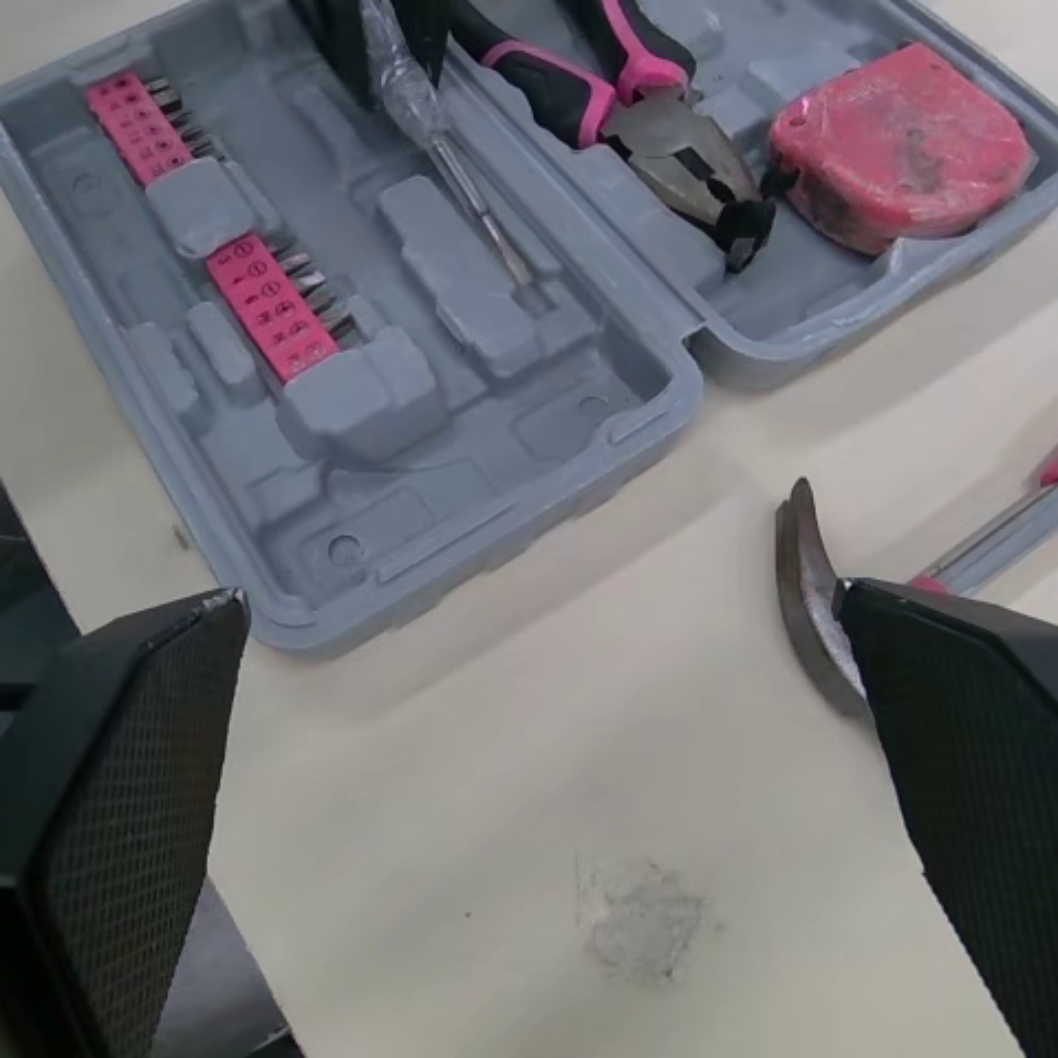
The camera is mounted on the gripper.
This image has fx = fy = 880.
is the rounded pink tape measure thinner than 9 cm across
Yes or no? Yes.
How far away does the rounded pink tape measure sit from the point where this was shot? 22.4 cm.
